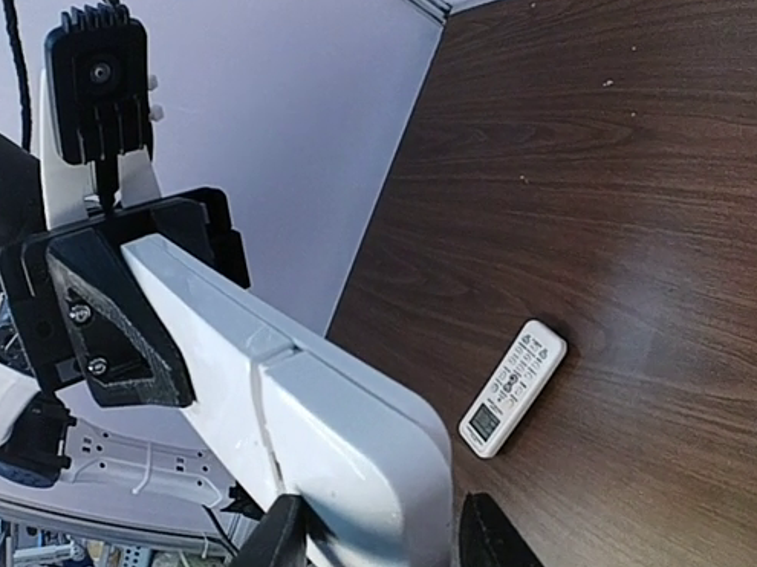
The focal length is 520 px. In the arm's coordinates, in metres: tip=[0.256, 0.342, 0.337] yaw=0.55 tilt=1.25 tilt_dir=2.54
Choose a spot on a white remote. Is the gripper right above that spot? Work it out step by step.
White remote: at (537, 352)
Where the gripper would land: (384, 520)
Error right in the image ≈ -0.149 m, ignoring height (the point only appears right of the landing spot because of the viewpoint)
Error up in the image ≈ 0.168 m
Image right, in the arm's axes = (cos(yaw), sin(yaw)) = (cos(0.55), sin(0.55)) = (0.853, 0.523)
Image up, in the arm's axes = (-sin(yaw), cos(yaw)) = (-0.523, 0.853)
Move = error right × image right + error up × image up = -0.149 × (0.853, 0.523) + 0.168 × (-0.523, 0.853) = (-0.215, 0.065) m
Target = tip + move = (0.256, 0.342) + (-0.215, 0.065) = (0.041, 0.407) m
Distance to move = √((-0.215)² + 0.065²) = 0.225 m
Lined up (within 0.02 m)? 0.225 ≥ 0.02, so no
